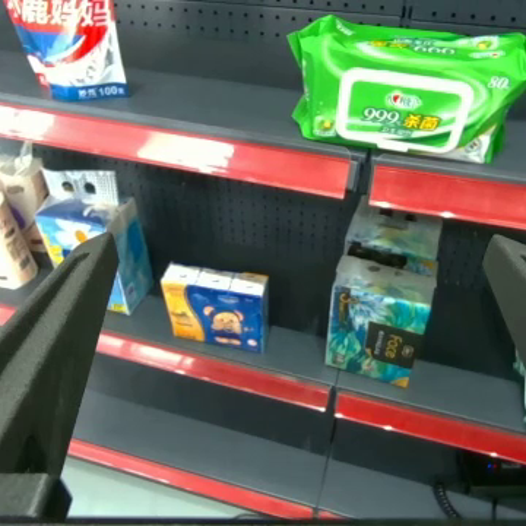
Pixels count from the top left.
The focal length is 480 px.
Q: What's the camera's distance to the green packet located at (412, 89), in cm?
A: 42.2cm
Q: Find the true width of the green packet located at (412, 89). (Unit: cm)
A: 10.8cm
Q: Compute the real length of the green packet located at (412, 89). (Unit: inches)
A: 7.4in
